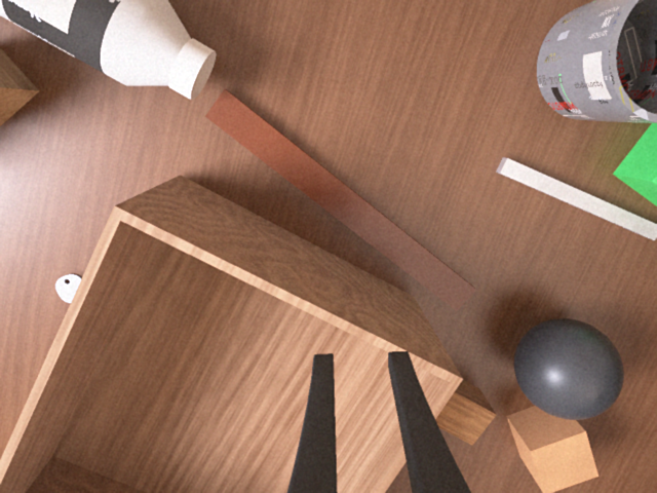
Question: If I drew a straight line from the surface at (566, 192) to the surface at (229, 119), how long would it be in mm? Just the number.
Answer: 225

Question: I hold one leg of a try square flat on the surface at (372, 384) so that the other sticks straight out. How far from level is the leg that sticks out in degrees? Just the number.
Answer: 0

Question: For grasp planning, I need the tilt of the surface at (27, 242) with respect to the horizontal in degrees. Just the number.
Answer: 0

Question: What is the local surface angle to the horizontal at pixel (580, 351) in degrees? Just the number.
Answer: 49

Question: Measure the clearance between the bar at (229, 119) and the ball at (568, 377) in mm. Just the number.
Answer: 45

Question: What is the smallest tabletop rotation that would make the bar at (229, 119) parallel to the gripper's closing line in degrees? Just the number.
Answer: 41

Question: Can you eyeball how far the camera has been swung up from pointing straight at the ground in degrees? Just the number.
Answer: 16

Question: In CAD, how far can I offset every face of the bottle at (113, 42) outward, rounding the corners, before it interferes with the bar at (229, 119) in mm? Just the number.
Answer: 11

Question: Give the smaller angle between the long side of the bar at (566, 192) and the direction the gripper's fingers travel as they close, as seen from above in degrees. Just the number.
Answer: 25

